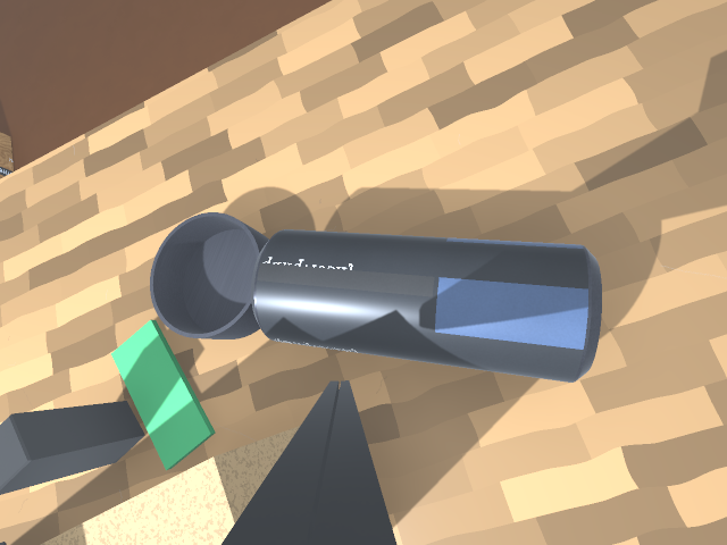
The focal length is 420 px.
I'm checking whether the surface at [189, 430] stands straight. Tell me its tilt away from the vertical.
90 deg.
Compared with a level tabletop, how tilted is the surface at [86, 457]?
90 deg.
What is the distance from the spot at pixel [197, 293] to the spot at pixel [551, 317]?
0.185 m.
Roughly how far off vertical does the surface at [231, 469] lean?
0 deg.
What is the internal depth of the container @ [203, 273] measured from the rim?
0.023 m.
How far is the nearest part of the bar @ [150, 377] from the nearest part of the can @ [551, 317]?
0.068 m.
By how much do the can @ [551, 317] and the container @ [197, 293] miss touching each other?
0.009 m.
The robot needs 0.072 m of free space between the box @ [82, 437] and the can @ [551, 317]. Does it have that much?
Yes.
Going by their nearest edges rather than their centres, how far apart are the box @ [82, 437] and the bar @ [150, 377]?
0.005 m.
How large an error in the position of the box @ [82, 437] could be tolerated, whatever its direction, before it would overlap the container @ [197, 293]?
0.060 m.
